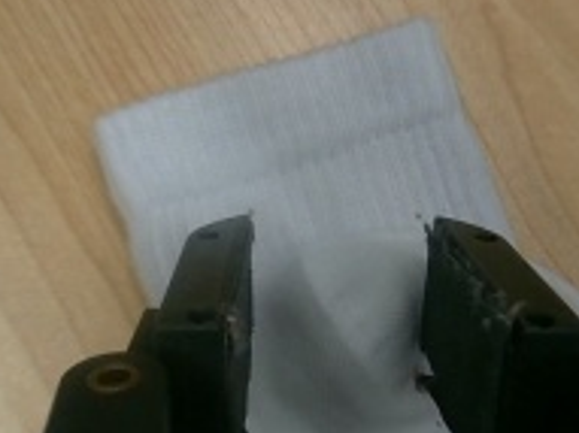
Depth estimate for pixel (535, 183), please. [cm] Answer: 13.6cm
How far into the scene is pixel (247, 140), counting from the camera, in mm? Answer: 133mm
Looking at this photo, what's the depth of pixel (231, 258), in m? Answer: 0.089m
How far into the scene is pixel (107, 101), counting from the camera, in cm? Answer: 13.3cm
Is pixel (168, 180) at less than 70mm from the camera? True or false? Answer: False
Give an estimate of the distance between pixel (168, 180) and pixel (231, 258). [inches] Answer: 1.8in
